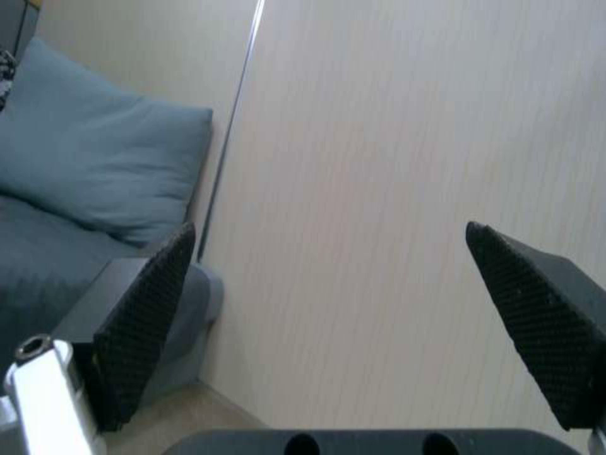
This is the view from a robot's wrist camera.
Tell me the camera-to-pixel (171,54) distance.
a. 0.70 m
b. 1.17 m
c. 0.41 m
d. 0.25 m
b

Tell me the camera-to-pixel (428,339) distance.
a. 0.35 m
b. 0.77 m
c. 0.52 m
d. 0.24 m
b

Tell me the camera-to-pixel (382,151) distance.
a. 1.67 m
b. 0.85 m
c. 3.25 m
b

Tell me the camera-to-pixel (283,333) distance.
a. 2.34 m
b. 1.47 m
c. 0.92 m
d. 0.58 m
c

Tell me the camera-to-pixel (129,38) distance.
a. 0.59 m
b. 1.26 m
b

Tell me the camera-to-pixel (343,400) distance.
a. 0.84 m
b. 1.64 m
a

